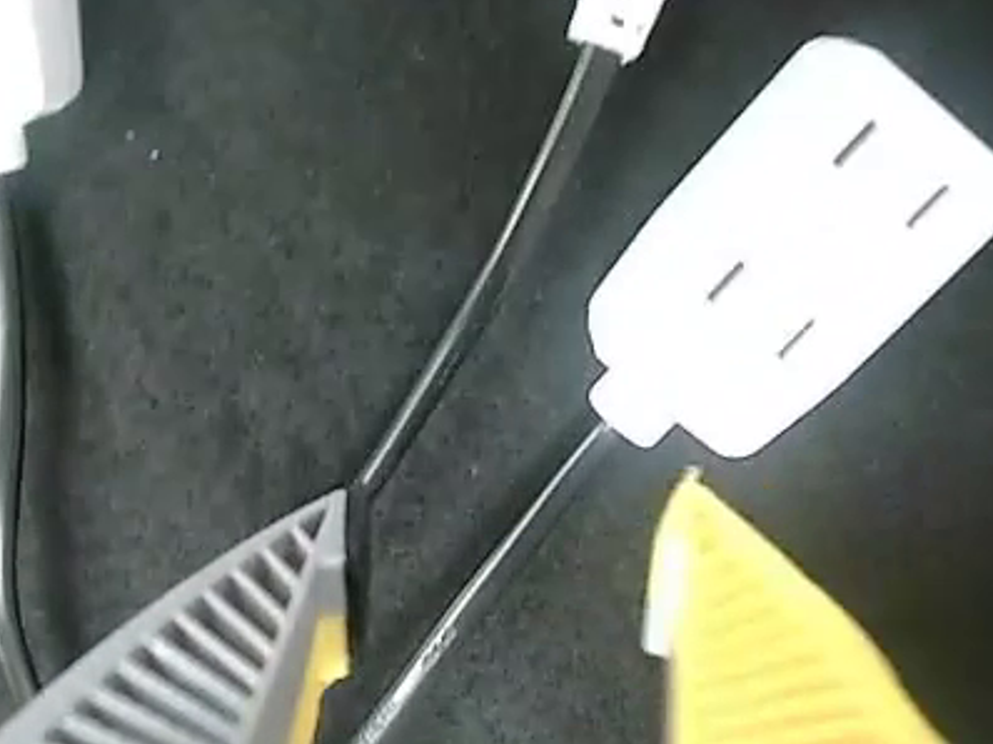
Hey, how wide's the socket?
3.2 cm wide.

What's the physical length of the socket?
Around 5.7 cm, longest side.

